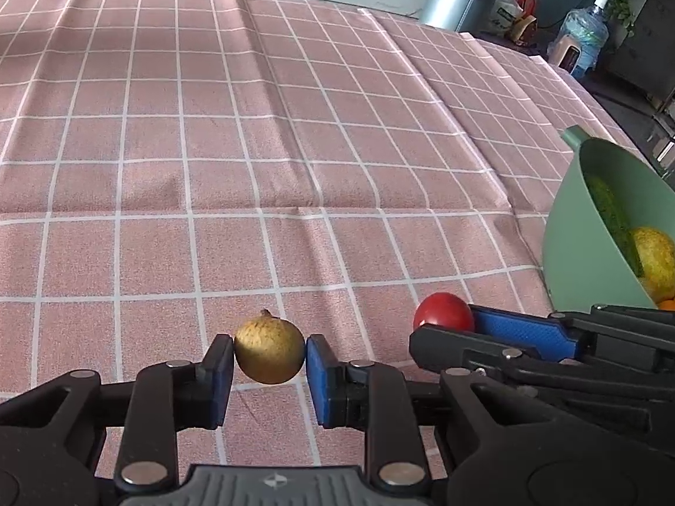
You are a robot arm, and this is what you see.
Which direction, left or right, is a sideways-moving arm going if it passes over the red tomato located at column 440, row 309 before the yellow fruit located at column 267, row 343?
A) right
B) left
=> B)
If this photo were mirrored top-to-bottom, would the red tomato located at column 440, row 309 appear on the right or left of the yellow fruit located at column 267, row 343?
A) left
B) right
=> B)
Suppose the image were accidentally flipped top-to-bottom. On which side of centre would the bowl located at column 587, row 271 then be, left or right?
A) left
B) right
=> B)
